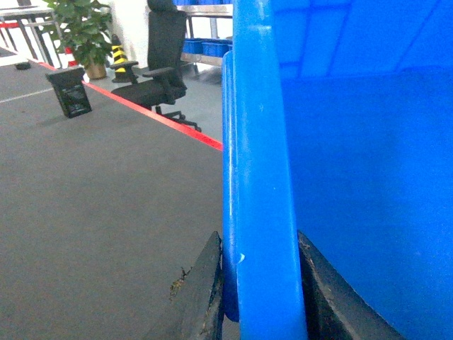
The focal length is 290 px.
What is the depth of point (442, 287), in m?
0.202
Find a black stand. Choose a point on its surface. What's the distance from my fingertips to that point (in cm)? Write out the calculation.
Where the fingertips would meet: at (258, 241), depth ≈ 10.0 cm
Black stand: at (70, 92), depth ≈ 90.6 cm
Forward = object depth − fingertip depth = 90.6 − 10.0 = 80.6 cm
Right of the fingertips ≈ -52.7 cm
Down from the fingertips ≈ -29.0 cm
Total distance = √(forward² + right² + down²) = √(80.6² + (-52.7)² + (-29.0)²) = 100.6 cm
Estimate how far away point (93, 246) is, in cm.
45.6
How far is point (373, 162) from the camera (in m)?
0.250
